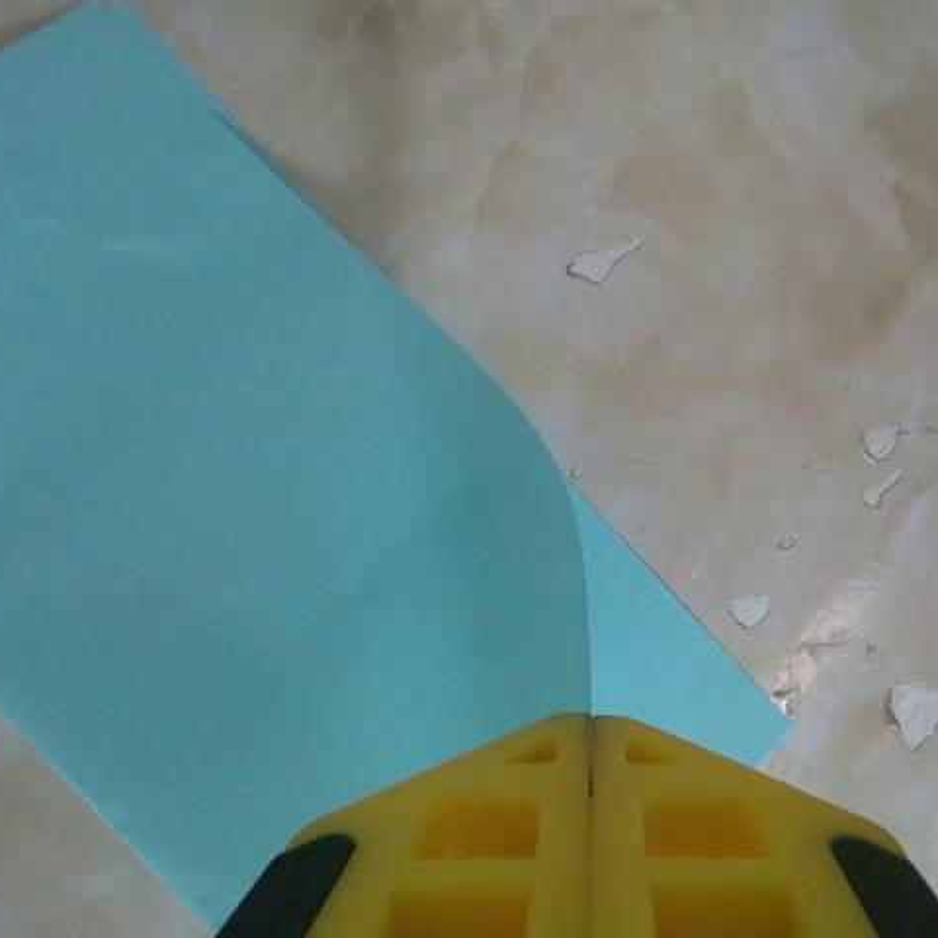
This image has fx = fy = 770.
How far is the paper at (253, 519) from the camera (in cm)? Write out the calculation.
True span ≈ 10.2 cm
Endpoints: (27, 733), (447, 338)
Apparent span = √((447 - 27)² + (733 - 338)²) = 577 px
Distance = focal length · true span / apparent span = 770 · 10.2 / 577 = 13.6 cm
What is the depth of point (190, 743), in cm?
13.5
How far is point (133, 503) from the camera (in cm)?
13.9
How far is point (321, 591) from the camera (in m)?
0.142
